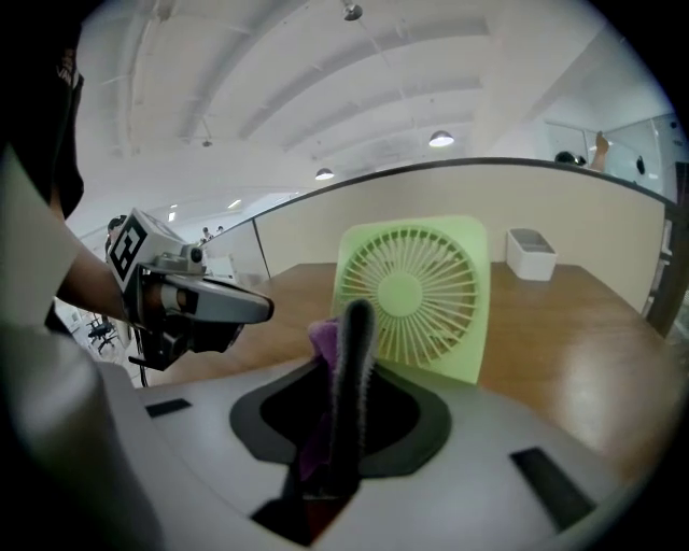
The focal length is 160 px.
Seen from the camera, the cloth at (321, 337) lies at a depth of ten centimetres.
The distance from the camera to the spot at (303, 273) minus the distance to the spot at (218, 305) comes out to forty-three centimetres.
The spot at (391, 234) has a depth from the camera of thirteen centimetres.
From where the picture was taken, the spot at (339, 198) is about fifty centimetres away.
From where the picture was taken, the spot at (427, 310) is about eleven centimetres away.
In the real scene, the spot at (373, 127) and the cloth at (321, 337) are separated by five hundred eight centimetres, point to point.
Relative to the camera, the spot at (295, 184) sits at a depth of four hundred fifty centimetres.
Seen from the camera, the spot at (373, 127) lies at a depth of three hundred thirty centimetres.
